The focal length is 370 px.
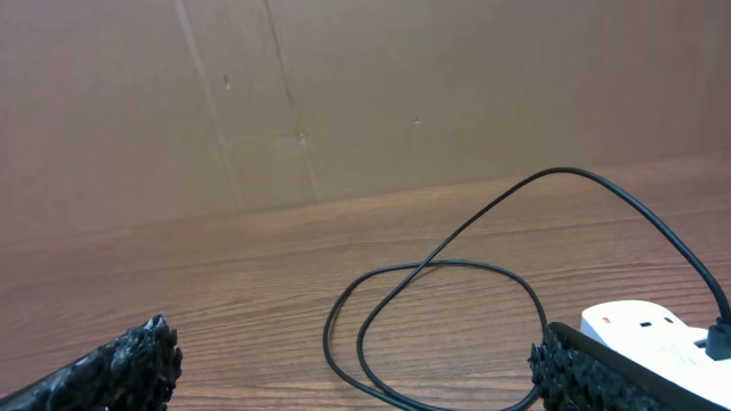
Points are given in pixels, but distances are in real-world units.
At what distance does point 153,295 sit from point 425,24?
0.53 m

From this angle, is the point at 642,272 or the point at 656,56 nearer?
the point at 642,272

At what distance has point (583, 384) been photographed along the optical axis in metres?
0.08

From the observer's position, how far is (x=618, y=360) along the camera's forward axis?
0.07 m

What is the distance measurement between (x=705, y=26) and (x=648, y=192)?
0.788ft

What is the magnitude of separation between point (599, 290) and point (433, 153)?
32.7 centimetres

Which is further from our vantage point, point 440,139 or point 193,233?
point 193,233

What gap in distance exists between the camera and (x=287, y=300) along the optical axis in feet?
1.39

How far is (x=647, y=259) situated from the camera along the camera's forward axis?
37.5 centimetres

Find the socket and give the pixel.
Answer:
(651, 331)

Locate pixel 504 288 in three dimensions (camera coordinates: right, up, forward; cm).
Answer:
(14.5, -8.6, 37.8)

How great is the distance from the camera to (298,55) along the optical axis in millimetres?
570

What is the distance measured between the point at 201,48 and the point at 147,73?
107mm

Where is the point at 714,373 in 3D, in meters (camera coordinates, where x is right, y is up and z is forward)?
(0.194, -0.094, 0.203)

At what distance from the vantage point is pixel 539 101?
56.0 cm

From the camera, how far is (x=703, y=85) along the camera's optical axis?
0.53 m

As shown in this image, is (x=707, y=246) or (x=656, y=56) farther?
(x=656, y=56)

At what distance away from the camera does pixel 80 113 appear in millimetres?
645
